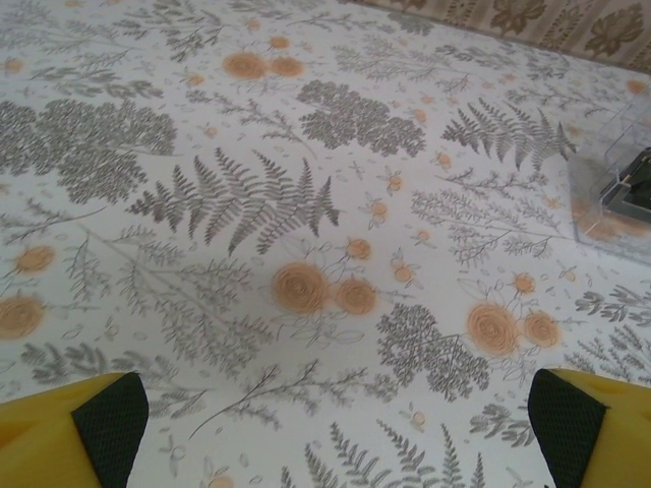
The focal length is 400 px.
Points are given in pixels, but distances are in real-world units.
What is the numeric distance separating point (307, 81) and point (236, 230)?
0.185 m

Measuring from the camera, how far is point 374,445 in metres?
0.241

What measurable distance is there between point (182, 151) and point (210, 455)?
0.739ft

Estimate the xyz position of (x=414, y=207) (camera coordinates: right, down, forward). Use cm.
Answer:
(7.3, -3.1, 33.8)

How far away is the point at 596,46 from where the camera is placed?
0.542 m

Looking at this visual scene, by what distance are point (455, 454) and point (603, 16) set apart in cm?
57.5

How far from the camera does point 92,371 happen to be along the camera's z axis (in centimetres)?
23.1

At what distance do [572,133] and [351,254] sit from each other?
0.311m

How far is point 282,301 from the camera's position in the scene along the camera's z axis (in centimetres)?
27.5

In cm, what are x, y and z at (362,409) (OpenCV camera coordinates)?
(2.1, 10.4, 25.0)

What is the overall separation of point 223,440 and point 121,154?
0.743ft

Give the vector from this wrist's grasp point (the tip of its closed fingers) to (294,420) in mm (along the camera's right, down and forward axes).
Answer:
(-23, 72, 146)

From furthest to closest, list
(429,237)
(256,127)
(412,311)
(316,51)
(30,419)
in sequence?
(316,51)
(256,127)
(429,237)
(412,311)
(30,419)

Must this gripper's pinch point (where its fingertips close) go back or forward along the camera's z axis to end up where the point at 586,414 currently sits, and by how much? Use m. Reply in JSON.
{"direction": "back", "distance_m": 0.020}

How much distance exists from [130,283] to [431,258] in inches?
8.71

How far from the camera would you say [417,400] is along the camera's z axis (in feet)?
0.851

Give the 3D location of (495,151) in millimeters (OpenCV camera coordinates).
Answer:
(167, -93, 394)

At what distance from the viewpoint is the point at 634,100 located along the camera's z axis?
49.0 cm

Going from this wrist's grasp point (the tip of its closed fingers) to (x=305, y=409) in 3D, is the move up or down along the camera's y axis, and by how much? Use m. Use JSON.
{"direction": "down", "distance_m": 0.067}

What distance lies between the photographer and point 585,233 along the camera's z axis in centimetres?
36.2

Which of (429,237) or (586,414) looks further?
(429,237)

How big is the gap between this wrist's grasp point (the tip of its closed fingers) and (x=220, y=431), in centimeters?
16.8

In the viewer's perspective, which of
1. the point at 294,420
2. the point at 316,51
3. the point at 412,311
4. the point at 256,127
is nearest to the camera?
the point at 294,420

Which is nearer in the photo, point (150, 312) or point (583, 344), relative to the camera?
point (150, 312)

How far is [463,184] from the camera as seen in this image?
36.3 cm

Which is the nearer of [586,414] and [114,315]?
[586,414]

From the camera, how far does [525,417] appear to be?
0.268 m
